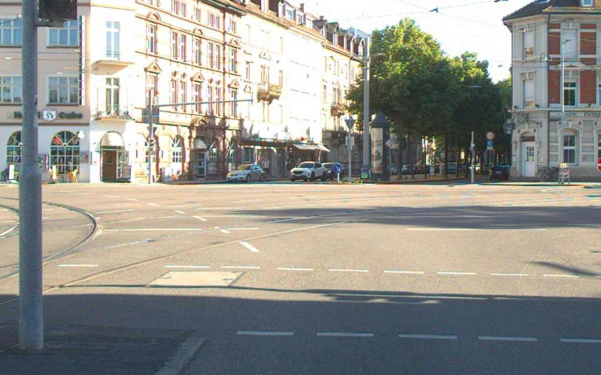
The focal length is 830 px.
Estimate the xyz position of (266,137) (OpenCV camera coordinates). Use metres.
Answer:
(-3.26, -4.52, 79.93)

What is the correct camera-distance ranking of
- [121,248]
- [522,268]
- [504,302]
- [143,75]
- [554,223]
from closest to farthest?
1. [504,302]
2. [522,268]
3. [121,248]
4. [554,223]
5. [143,75]

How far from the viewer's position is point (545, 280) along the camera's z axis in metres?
10.0

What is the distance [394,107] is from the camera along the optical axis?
67.1m

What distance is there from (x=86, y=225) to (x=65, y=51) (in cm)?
4350

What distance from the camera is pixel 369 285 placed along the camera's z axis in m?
9.49

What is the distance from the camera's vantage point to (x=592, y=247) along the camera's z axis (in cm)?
1359

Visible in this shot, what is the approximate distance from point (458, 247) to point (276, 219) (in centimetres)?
640

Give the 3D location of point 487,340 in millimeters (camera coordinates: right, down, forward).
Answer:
(1540, 1207, 6803)

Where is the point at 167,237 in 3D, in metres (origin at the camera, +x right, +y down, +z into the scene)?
(-2.32, 0.84, 14.90)

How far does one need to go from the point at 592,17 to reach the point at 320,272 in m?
51.2

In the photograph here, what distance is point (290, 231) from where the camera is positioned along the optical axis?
1584 cm

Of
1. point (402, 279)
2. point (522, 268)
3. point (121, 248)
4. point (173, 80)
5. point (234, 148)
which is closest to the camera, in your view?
point (402, 279)

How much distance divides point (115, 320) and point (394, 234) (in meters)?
8.70

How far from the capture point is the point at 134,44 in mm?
59772

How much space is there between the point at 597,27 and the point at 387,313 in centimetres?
5333

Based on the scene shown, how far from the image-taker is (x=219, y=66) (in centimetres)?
7336

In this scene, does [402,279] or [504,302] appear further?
[402,279]

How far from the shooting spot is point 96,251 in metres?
12.7

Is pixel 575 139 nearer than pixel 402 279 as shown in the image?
No

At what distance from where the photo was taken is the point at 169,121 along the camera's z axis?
211 feet

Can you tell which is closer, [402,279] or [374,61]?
[402,279]

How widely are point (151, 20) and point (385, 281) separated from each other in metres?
55.0
